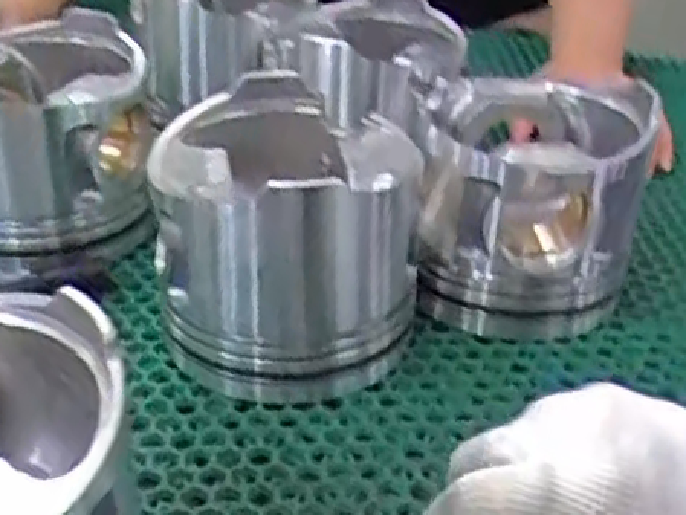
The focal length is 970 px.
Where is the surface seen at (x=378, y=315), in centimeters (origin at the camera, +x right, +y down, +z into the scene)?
(1.5, 2.4, 40.8)

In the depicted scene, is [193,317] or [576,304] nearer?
[193,317]

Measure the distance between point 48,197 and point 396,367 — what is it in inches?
7.46

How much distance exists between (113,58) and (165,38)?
0.08 metres

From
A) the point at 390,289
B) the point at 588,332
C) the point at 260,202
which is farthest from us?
the point at 588,332

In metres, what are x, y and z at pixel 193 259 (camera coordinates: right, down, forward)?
(-0.058, 0.001, 0.378)

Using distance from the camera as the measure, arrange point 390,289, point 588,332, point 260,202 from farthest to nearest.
1. point 588,332
2. point 390,289
3. point 260,202

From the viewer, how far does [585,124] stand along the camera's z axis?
455 mm

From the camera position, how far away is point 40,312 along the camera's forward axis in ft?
0.96

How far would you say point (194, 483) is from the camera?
0.36 meters

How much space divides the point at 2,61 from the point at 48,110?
7.3cm

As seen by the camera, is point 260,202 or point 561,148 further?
point 561,148

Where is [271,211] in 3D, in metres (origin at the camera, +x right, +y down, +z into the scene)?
(-0.027, -0.017, 0.364)

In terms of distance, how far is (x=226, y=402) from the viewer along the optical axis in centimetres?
39.6

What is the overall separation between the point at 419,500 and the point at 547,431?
0.07 m

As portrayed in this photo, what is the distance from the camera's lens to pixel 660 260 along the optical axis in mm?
502

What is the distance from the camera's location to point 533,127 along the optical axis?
1.513 feet

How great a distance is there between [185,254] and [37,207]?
0.425ft

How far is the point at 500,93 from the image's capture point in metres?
0.47

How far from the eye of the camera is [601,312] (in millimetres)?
448

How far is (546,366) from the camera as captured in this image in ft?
1.38

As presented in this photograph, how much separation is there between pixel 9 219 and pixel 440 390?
0.735ft
